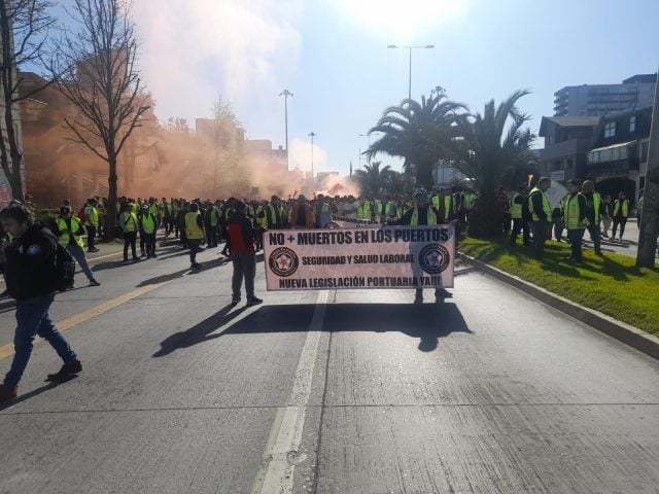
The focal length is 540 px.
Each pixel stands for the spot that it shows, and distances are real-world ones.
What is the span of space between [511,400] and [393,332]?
7.54 feet

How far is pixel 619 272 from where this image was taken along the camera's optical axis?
9703 mm

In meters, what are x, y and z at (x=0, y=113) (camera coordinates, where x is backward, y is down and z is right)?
(-23.58, -5.84, -14.41)

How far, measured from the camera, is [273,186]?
201ft

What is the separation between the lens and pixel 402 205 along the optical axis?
2303 cm

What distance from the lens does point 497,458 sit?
3.29 m

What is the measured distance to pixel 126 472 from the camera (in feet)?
10.5

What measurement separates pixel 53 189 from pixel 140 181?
43.1 ft

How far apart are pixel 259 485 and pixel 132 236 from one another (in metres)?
13.5

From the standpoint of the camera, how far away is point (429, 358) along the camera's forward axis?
535 centimetres

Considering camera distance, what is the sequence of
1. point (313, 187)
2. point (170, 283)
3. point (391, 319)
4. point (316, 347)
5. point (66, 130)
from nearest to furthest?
point (316, 347), point (391, 319), point (170, 283), point (66, 130), point (313, 187)

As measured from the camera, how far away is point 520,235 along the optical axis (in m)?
20.4

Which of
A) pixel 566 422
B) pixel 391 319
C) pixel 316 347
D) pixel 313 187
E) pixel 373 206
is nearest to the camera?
pixel 566 422

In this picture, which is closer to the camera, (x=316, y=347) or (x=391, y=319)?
(x=316, y=347)

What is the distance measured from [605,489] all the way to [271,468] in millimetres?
1877

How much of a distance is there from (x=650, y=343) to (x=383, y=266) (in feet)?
12.3

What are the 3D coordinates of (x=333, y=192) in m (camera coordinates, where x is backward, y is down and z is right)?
(-29.22, -2.93, 0.20)

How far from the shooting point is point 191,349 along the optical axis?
230 inches

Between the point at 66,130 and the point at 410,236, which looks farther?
the point at 66,130

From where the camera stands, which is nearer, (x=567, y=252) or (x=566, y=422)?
(x=566, y=422)

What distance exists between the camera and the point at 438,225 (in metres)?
8.13

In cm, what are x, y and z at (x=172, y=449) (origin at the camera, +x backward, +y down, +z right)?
(-347, 130, -101)

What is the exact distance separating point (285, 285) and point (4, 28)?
14.2m
